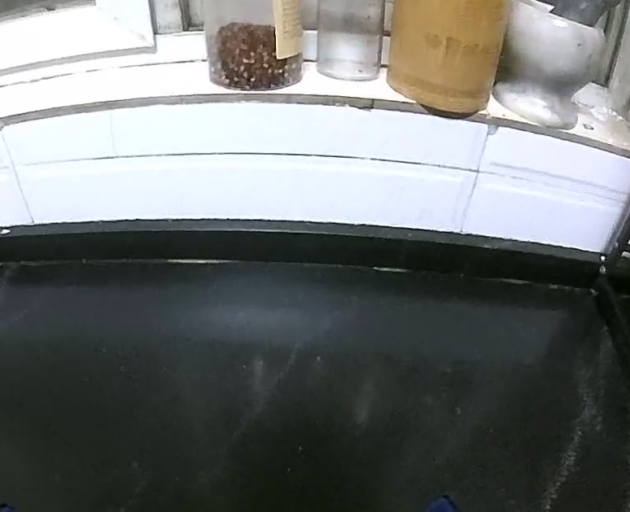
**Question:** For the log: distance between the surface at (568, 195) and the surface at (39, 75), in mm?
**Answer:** 558 millimetres.

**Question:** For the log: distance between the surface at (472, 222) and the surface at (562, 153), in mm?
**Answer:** 120 millimetres.

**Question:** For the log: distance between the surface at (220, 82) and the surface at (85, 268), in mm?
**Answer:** 239 millimetres.

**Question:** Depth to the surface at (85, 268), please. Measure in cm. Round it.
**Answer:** 48 centimetres.

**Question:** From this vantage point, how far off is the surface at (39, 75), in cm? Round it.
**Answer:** 46 centimetres.

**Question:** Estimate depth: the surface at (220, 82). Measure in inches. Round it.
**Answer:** 16 inches.

